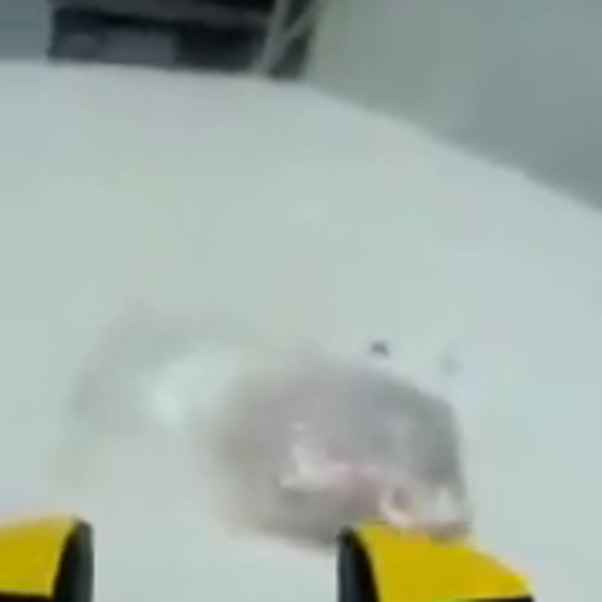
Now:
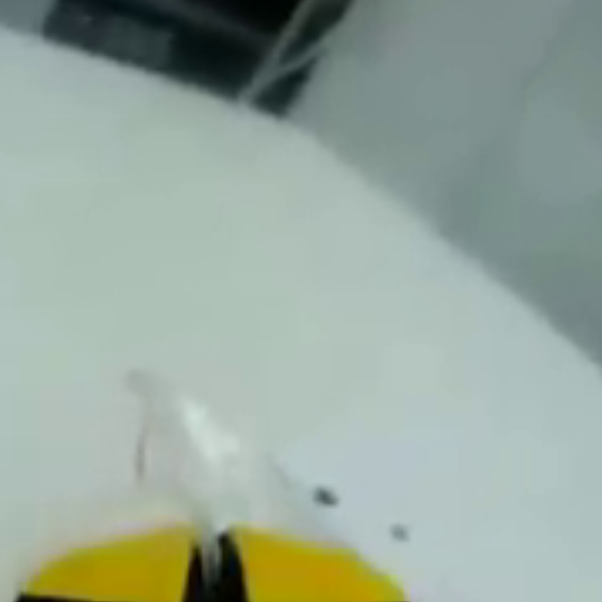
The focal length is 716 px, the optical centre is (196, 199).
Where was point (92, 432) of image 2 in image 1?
[171, 339]
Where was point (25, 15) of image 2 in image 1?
[27, 50]
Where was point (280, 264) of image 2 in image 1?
[308, 196]
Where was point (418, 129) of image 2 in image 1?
[427, 63]
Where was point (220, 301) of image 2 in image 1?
[259, 232]
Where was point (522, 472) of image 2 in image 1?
[567, 320]
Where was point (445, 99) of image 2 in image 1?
[445, 27]
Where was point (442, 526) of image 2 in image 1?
[493, 367]
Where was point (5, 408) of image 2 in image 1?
[96, 334]
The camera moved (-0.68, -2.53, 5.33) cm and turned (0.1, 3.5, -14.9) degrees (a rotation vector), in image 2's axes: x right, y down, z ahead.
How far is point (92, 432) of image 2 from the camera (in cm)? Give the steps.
In image 1: (171, 339)
Lens distortion: too large to triangulate
Depth ~ 21.4 cm
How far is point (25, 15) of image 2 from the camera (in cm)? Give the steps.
In image 1: (27, 50)
Lens distortion: too large to triangulate
Depth ~ 196.8 cm
